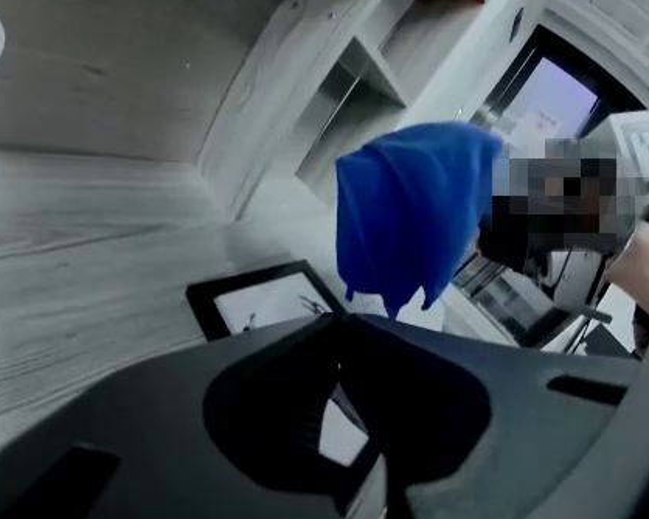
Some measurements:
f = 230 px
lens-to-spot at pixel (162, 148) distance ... 269 mm
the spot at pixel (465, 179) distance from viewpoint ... 125 mm
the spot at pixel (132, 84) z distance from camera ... 176 mm
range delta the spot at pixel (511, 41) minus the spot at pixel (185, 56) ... 688 mm
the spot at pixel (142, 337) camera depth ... 151 mm
